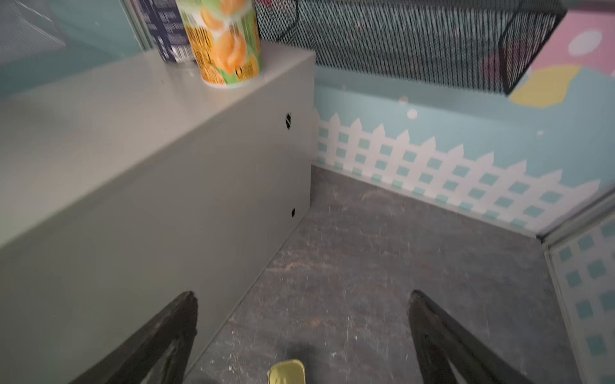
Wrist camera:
1. The navy can sits on which side of the fingers, left or right?
left
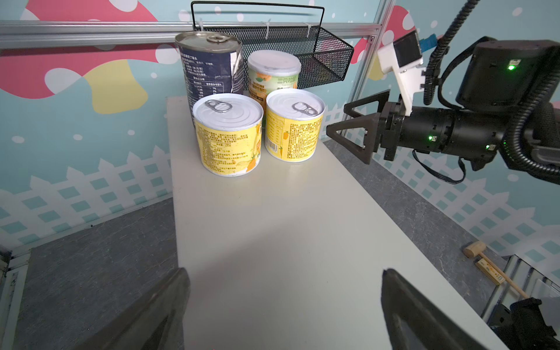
2. The navy can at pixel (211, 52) sits on which side of the fingers, left or right?
left
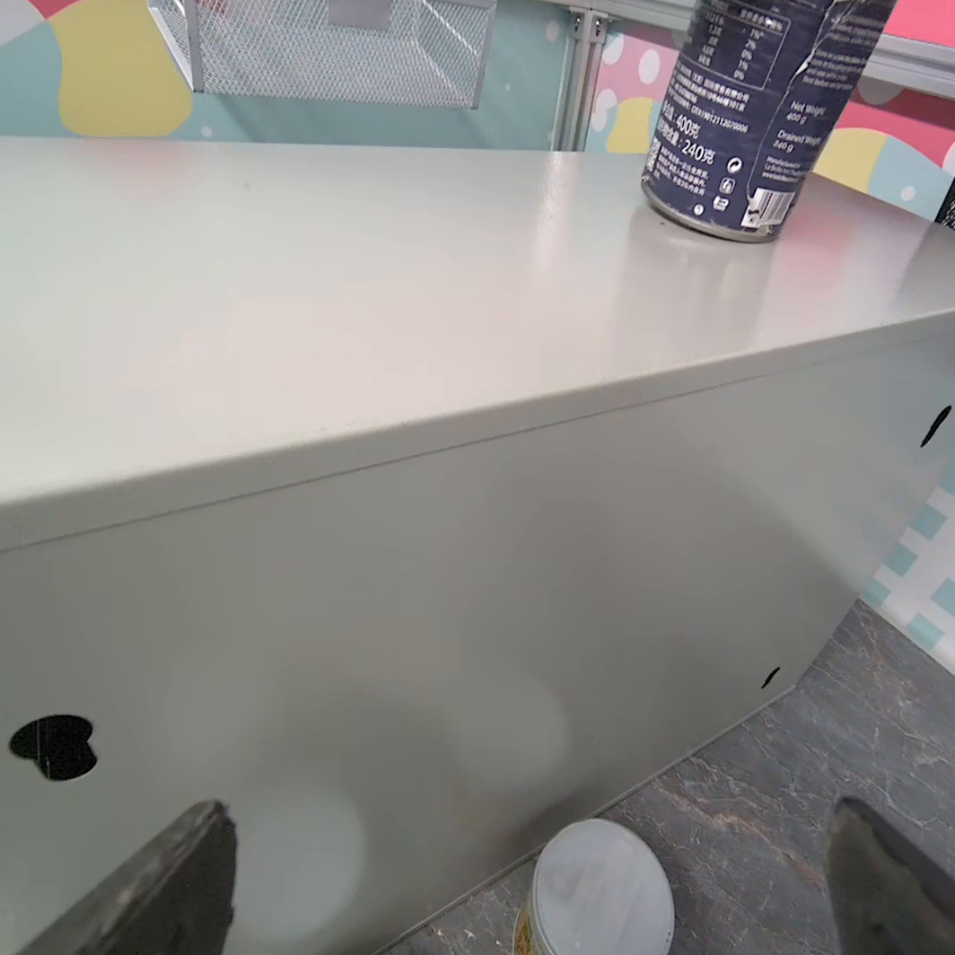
3. The lid at pixel (600, 888) sits on which side of the fingers, left or right?
right
